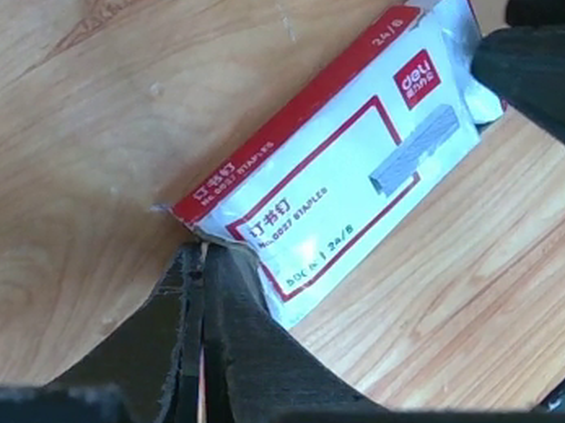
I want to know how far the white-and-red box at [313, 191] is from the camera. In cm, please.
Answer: Estimated at 14.8 cm.
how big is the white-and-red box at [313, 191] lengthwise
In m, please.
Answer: That's around 0.071 m.
